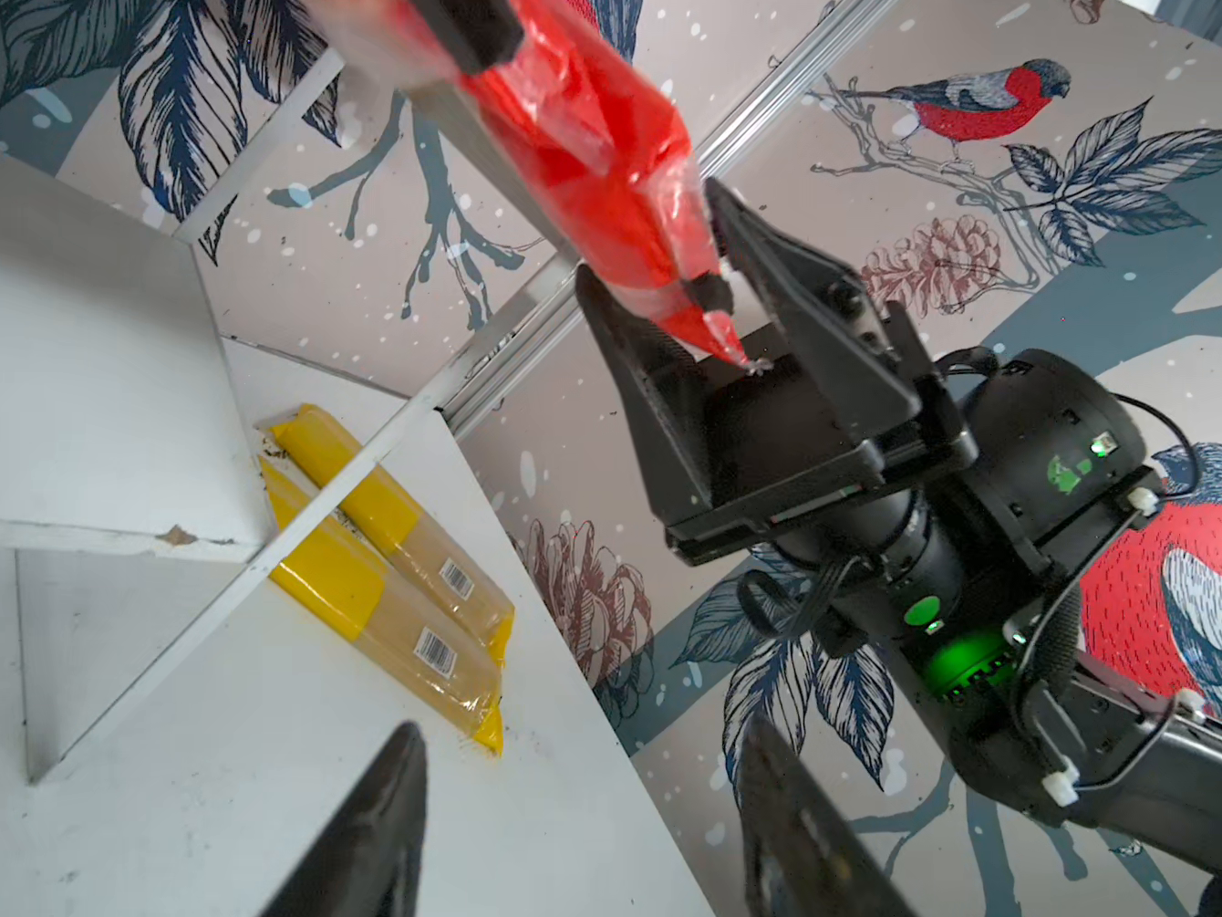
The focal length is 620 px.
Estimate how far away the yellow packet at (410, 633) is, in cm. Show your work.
Real span ~ 6.2 cm
Opposite edges: (382, 667), (434, 606)
Span in the image = sqrt((434 - 382)**2 + (667 - 606)**2) = 80 px
Distance from the camera = focal length * real span / span in the image = 620 * 6.2 / 80 = 48.0 cm
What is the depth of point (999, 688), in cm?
23.1
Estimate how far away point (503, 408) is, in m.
0.96
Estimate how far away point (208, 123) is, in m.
0.52
